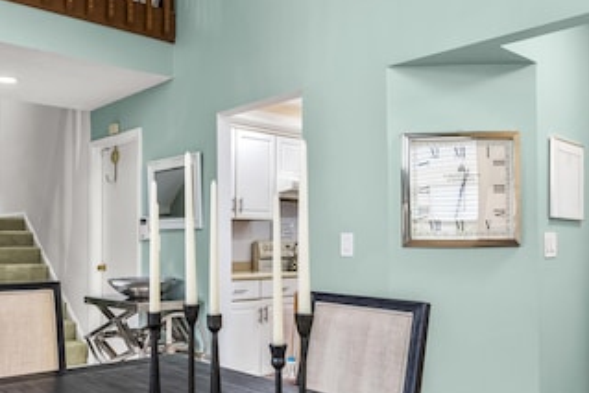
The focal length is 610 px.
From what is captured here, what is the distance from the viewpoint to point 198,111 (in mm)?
4275

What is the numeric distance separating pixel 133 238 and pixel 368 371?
3.29 m

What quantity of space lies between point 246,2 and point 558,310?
255 cm

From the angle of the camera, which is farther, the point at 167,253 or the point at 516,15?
the point at 167,253

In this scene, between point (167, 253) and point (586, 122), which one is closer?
point (586, 122)

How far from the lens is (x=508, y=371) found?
3036 mm

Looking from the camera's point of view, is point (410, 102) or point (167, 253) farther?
point (167, 253)

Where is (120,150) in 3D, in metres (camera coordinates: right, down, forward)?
(-1.45, -0.38, 5.03)

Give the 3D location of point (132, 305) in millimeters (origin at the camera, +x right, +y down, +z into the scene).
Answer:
(-1066, 714, 3884)

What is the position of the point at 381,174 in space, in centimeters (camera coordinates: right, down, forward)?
(43, -11, 318)

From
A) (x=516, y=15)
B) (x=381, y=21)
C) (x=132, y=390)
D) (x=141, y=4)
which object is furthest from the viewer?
(x=141, y=4)

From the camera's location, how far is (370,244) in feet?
10.6

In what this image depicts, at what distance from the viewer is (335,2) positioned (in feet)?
11.3

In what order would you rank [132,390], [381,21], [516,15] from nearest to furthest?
1. [132,390]
2. [516,15]
3. [381,21]

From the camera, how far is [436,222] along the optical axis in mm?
3084

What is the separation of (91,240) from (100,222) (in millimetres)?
189

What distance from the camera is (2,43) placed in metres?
3.57

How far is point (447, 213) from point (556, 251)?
0.61 metres

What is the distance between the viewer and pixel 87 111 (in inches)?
217

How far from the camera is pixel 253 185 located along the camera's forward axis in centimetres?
474

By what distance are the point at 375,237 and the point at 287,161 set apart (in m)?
1.95

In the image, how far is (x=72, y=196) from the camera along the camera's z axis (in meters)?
5.67

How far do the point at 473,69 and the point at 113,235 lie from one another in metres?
3.23
